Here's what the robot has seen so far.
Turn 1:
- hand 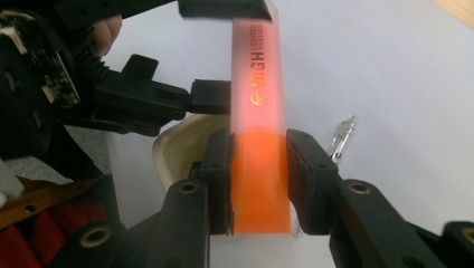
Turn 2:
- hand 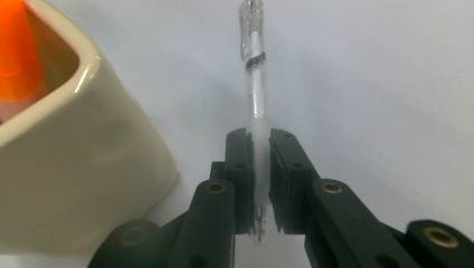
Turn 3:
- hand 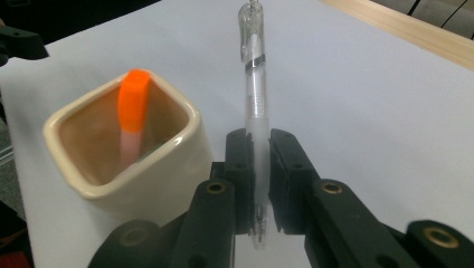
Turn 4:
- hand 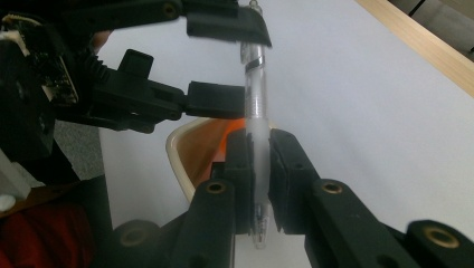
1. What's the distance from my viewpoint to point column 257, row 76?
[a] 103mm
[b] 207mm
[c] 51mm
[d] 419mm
[a]
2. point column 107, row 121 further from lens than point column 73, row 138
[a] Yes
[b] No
[b]
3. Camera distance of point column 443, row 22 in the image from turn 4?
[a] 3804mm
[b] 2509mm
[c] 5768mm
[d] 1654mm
[d]
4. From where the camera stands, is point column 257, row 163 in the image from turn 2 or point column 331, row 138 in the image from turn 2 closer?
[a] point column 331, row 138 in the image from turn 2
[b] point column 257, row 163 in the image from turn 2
[b]
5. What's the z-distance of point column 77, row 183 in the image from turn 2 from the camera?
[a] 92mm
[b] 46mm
[a]
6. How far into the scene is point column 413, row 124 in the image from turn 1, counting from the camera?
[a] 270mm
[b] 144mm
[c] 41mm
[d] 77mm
[a]
